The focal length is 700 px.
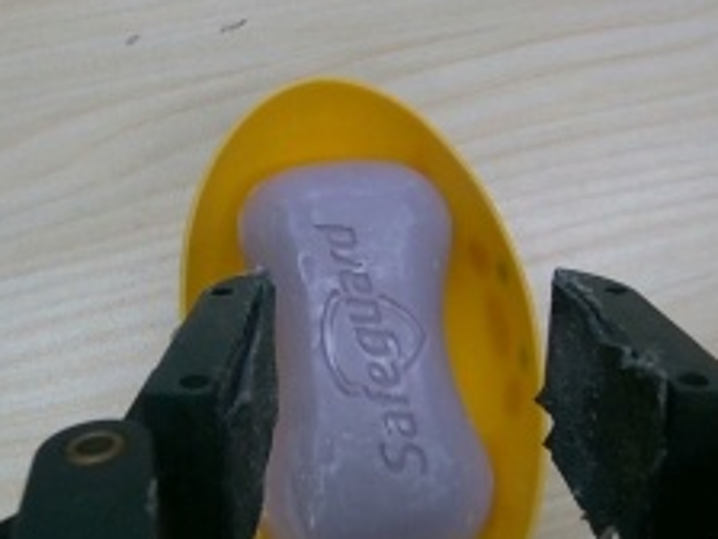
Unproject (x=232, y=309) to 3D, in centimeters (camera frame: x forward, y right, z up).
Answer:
(9.0, -1.6, -0.5)

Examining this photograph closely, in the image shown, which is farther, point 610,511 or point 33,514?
point 610,511

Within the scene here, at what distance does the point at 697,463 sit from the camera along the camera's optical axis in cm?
7.0

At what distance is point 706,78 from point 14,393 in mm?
245

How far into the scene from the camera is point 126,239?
0.691 ft

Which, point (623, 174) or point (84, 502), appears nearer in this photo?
point (84, 502)

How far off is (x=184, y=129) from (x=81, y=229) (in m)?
0.04

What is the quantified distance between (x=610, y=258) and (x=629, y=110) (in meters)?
0.05

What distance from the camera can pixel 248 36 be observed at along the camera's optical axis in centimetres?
23.4

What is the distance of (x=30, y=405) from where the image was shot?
0.639 ft

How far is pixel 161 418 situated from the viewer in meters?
0.07

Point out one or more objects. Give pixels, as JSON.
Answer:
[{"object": "oval yellow dish", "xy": [322, 133]}, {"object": "pale purple soap bar", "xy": [370, 325]}]

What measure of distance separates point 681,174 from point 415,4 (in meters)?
0.11

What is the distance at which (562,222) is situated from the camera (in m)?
0.22

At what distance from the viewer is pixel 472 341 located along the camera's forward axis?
0.561 feet

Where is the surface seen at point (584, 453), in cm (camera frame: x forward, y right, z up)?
(8.7, 2.8, -2.3)

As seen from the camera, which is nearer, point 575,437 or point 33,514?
point 33,514

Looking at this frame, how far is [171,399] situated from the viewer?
7.1cm
